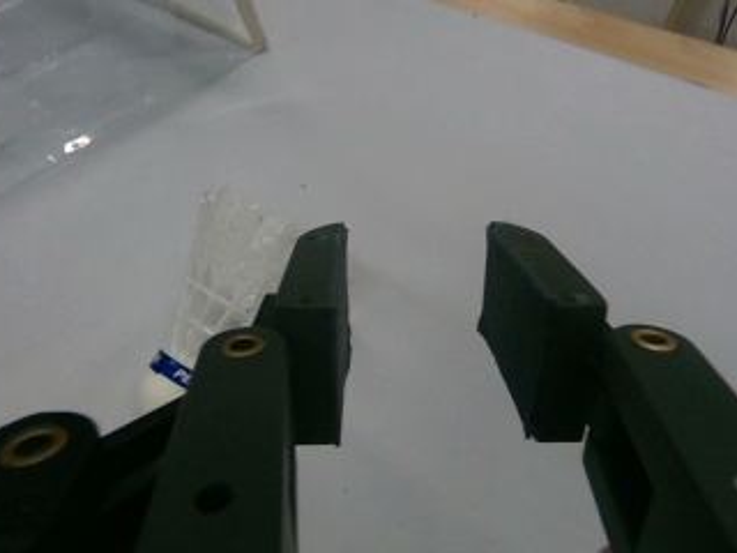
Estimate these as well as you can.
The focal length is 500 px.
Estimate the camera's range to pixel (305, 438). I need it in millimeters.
Depth: 81 mm.

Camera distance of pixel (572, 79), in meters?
0.30 m or so.

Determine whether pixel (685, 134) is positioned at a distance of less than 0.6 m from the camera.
Yep

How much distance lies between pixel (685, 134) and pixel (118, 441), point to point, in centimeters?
Around 30 cm, point to point.

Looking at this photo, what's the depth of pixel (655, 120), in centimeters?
Looks like 27 cm.

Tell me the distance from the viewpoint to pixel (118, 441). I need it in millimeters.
About 67 mm from the camera.

